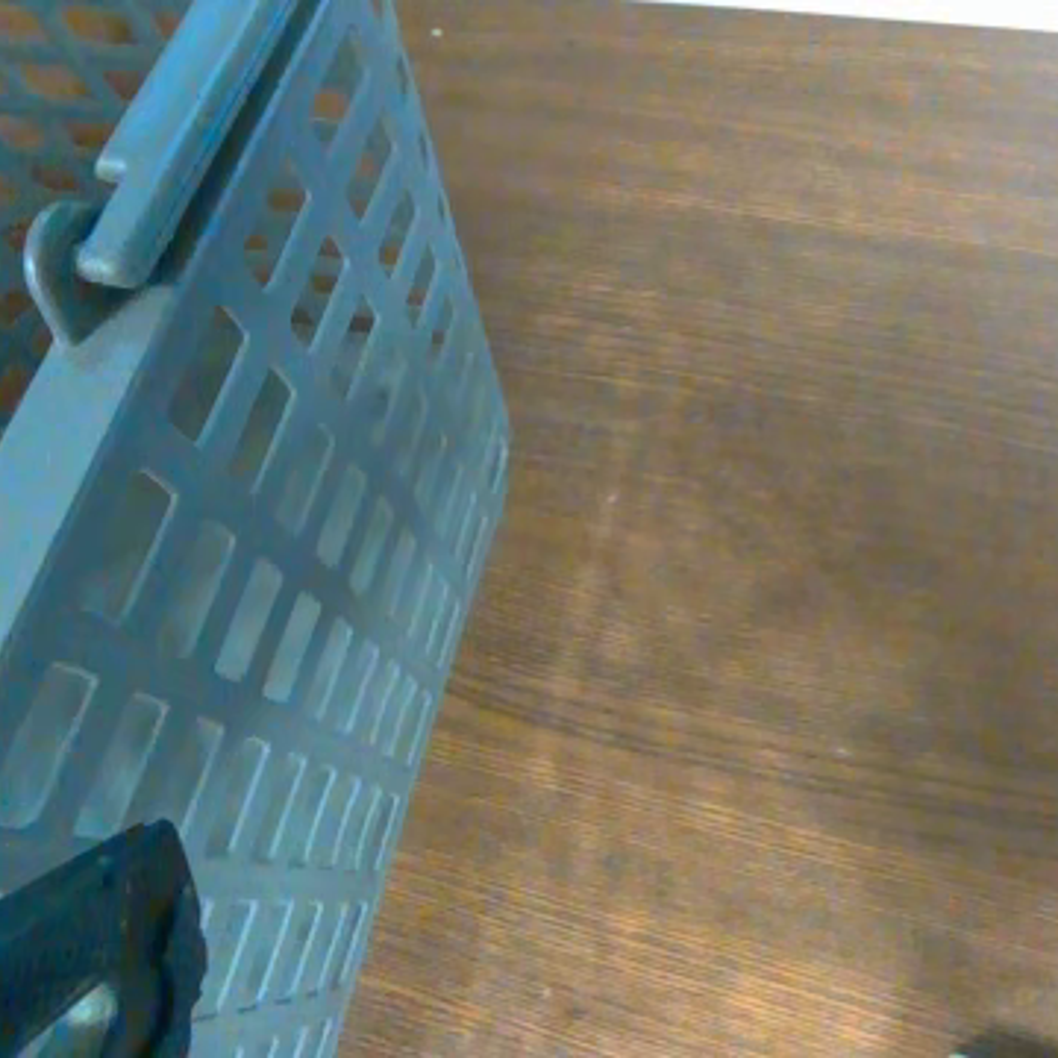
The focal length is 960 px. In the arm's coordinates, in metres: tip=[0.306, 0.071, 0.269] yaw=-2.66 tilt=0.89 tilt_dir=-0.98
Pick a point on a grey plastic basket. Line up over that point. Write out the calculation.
Grey plastic basket: at (168, 650)
Spot straight below the gripper: (761, 942)
Error right in the image ≈ -0.108 m
Error up in the image ≈ 0.046 m
Image right, in the arm's axes = (cos(yaw), sin(yaw)) = (cos(-2.66), sin(-2.66)) = (-0.886, -0.463)
Image up, in the arm's axes = (-sin(yaw), cos(yaw)) = (0.463, -0.886)
Move = error right · image right + error up · image up = -0.108 · (-0.886, -0.463) + 0.046 · (0.463, -0.886) = (0.117, 0.009) m
Target = tip + move = (0.306, 0.071) + (0.117, 0.009) = (0.423, 0.080) m
Distance to move = √(0.117² + 0.009²) = 0.117 m
Already lined up (within 0.02 m)? 0.117 ≥ 0.02, so no
